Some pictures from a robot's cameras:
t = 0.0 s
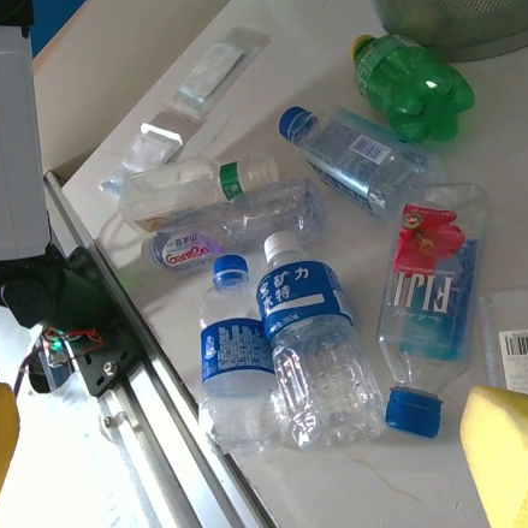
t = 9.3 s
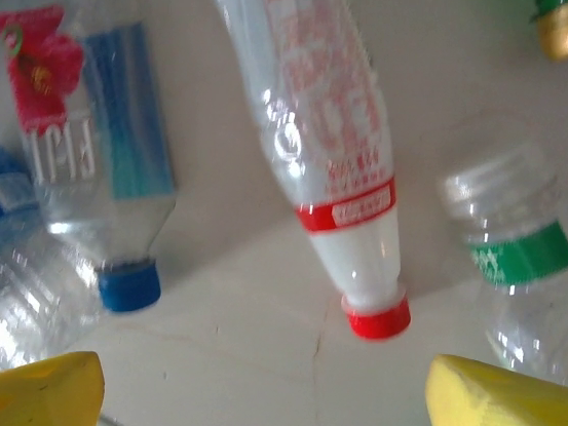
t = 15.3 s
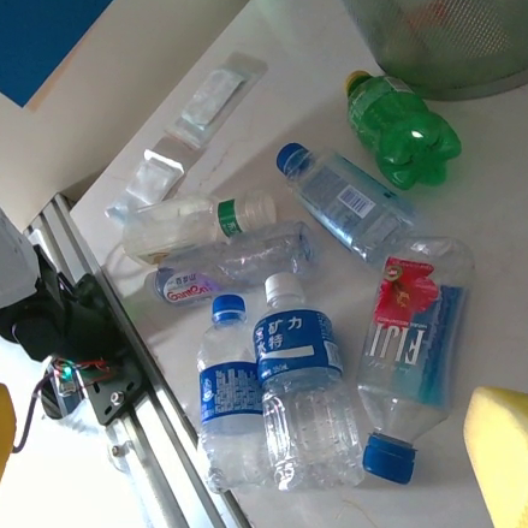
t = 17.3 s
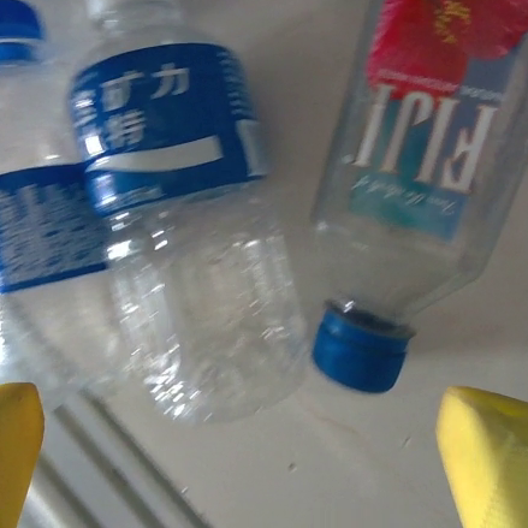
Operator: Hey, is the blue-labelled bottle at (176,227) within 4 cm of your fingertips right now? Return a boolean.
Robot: false
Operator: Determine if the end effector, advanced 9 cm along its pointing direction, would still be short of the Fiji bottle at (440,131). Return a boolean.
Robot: false
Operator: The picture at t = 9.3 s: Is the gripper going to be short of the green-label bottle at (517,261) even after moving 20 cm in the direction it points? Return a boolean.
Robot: false
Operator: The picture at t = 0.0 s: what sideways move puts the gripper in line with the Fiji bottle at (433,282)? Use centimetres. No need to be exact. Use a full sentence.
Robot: To line the gripper up with the Fiji bottle at (433,282), it needs to move 12 cm right.
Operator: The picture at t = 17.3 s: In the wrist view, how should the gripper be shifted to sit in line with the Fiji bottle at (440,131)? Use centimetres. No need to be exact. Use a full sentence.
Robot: The sideways and vertical offset from the gripper's axis to the Fiji bottle at (440,131) is 5 cm right and 4 cm up.
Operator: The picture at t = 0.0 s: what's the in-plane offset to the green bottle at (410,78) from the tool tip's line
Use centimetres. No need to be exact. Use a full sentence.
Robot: The end effector points straight at the green bottle at (410,78) after shifting 13 cm right and 2 cm up.
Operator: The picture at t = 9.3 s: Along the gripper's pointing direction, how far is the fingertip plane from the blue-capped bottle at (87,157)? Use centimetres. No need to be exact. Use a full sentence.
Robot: The gripper's remaining advance to be level with the blue-capped bottle at (87,157) is 10 cm.
